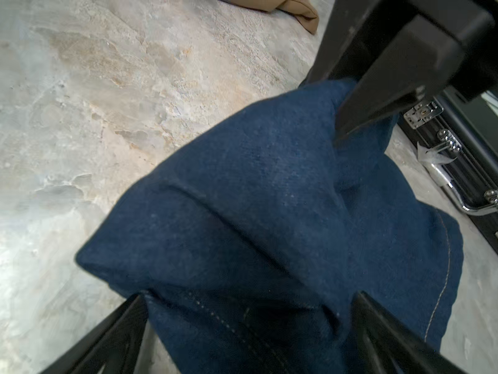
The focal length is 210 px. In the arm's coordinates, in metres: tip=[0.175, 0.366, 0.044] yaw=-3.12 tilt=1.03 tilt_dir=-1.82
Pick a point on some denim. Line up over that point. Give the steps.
Denim: pixel (262, 210)
Going straight down, the gripper lands at: (216, 306)
Error right in the image ≈ -0.001 m
Error up in the image ≈ 0.034 m
Image right, in the arm's axes = (cos(yaw), sin(yaw)) = (cos(-3.12), sin(-3.12)) = (-1.000, -0.022)
Image up, in the arm's axes = (-sin(yaw), cos(yaw)) = (0.022, -1.000)
Move = error right * image right + error up * image up = -0.001 * (-1.000, -0.022) + 0.034 * (0.022, -1.000) = (0.002, -0.034) m
Goal = tip + move = (0.175, 0.366) + (0.002, -0.034) = (0.177, 0.332) m
Distance to move = sqrt(0.002^2 + (-0.034)^2) = 0.034 m
Lined up already (within 0.02 m)? 0.034 >= 0.02, so no
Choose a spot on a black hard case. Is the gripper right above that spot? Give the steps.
Black hard case: pixel (473, 181)
Going straight down, the gripper lands at: (216, 306)
Error right in the image ≈ 0.343 m
Error up in the image ≈ 0.142 m
Image right, in the arm's axes = (cos(yaw), sin(yaw)) = (cos(-3.12), sin(-3.12)) = (-1.000, -0.022)
Image up, in the arm's axes = (-sin(yaw), cos(yaw)) = (0.022, -1.000)
Move = error right * image right + error up * image up = 0.343 * (-1.000, -0.022) + 0.142 * (0.022, -1.000) = (-0.340, -0.150) m
Goal = tip + move = (0.175, 0.366) + (-0.340, -0.150) = (-0.165, 0.216) m
Distance to move = sqrt((-0.340)^2 + (-0.150)^2) = 0.372 m
Lined up (within 0.02 m)? 0.372 >= 0.02, so no
